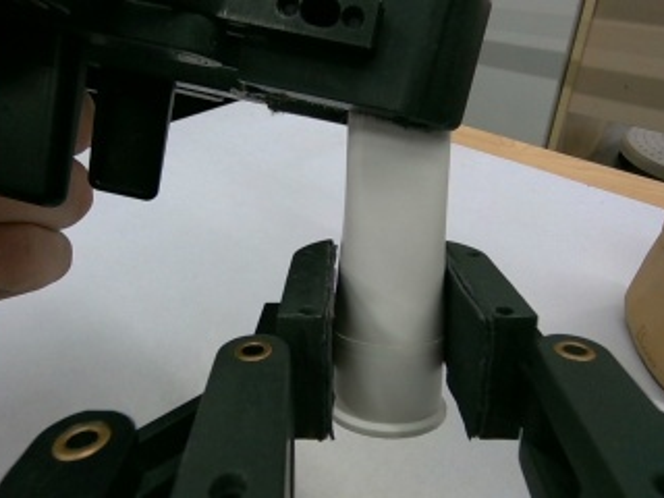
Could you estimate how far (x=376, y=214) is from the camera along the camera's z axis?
81 millimetres

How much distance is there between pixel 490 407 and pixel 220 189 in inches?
13.63

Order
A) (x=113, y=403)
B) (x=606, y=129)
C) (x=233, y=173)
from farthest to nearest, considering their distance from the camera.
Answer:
(x=606, y=129), (x=233, y=173), (x=113, y=403)

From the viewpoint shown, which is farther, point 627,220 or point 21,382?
point 627,220

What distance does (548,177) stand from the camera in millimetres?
387

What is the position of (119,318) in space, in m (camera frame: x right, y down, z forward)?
(-0.123, 0.040, 0.263)

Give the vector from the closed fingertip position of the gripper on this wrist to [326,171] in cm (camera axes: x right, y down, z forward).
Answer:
(-1.7, -7.6, 29.5)

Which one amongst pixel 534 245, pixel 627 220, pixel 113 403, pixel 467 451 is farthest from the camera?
pixel 627 220

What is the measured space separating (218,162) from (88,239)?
14.2 centimetres

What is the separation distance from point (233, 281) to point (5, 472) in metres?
0.142

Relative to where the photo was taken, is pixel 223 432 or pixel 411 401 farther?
pixel 411 401

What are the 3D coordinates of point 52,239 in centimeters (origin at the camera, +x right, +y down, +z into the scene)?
(-8.5, -0.3, 13.9)

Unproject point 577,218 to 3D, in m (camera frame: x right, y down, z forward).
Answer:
(0.185, -0.023, 0.332)

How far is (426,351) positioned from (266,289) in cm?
20.8

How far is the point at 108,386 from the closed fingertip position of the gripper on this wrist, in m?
0.177

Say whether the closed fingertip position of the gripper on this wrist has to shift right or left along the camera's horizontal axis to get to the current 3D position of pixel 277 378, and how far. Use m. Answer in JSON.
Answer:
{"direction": "left", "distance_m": 0.019}

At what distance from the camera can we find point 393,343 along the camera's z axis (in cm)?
8.0

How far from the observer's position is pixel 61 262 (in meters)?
0.143

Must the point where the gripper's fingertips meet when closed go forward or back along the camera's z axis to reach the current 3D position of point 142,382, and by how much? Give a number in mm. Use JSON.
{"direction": "forward", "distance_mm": 114}

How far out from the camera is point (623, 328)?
0.797 feet

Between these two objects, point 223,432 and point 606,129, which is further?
point 606,129

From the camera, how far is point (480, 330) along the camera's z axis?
6.9cm

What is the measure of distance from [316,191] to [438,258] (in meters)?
0.301

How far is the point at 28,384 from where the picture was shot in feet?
0.745

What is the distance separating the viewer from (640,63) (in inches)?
45.79

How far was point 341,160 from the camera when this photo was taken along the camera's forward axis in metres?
0.425

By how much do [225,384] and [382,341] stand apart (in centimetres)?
3.1
